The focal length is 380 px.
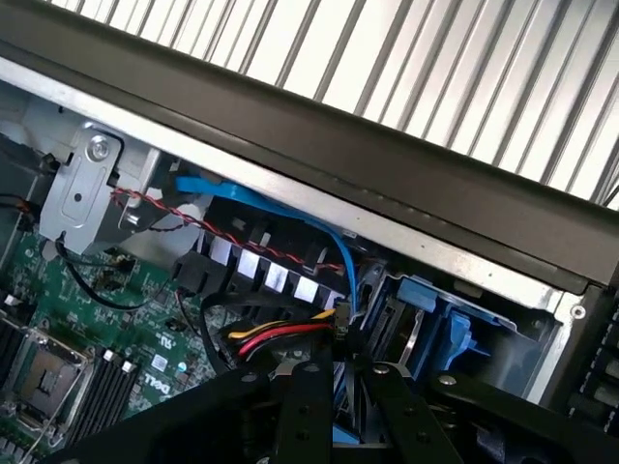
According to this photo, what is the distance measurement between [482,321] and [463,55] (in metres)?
0.242

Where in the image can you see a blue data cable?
(250, 198)

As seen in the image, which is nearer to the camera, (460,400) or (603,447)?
(603,447)

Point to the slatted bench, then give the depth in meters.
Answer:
(435, 68), 0.329 meters

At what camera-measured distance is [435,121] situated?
32.7 centimetres

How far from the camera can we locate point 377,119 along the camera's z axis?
337 millimetres

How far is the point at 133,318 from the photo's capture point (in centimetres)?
34.6

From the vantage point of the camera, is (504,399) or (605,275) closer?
(504,399)

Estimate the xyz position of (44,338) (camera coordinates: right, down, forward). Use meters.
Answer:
(-0.253, 0.098, 0.359)

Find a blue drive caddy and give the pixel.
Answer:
[437, 317]

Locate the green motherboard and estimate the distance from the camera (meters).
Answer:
[117,338], 0.349 meters

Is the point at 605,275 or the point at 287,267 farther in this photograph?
the point at 287,267

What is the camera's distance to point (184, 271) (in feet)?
0.840

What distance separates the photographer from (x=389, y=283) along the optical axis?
0.575ft

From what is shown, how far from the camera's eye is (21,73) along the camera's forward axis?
0.198m

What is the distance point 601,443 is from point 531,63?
329 mm

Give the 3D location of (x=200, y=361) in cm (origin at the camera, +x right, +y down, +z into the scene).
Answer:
(-9.5, 11.0, 33.2)

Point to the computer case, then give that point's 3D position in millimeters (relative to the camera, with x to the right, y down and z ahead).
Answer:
(387, 159), at (32, -31, 157)

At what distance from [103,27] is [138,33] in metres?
0.222

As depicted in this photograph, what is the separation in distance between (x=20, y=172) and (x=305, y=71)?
0.905 feet

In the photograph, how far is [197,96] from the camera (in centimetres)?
17.5

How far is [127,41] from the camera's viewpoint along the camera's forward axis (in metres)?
0.189

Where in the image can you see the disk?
(340, 433)
